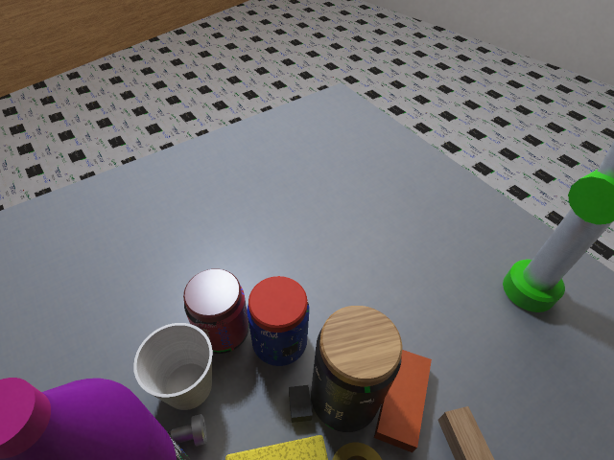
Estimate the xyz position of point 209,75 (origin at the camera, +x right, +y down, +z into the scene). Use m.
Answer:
(-0.604, -0.959, 2.501)

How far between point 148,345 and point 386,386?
0.256 meters

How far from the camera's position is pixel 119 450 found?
0.218 m

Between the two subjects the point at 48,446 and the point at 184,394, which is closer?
the point at 48,446

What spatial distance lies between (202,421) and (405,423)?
0.725 feet

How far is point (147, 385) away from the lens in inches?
16.50

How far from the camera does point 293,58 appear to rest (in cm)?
265.8

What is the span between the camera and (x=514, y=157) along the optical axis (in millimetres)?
2057

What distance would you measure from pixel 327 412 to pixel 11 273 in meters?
0.497

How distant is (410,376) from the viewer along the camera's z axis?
0.482 meters

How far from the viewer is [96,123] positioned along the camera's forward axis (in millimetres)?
2151

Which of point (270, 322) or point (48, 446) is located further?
point (270, 322)

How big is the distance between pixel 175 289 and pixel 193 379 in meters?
0.137

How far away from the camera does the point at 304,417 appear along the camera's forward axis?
17.94 inches

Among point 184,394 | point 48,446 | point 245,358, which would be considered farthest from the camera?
point 245,358

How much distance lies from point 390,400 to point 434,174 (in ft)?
1.417

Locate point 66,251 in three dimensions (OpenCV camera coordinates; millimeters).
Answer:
(-368, 33, 611)

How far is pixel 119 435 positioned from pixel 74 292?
412 millimetres

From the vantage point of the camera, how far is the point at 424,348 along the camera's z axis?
0.530m

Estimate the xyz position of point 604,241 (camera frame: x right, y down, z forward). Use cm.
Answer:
(122.3, 4.9, 171.6)

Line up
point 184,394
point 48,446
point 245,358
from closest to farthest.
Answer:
point 48,446, point 184,394, point 245,358

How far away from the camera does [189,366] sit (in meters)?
0.499
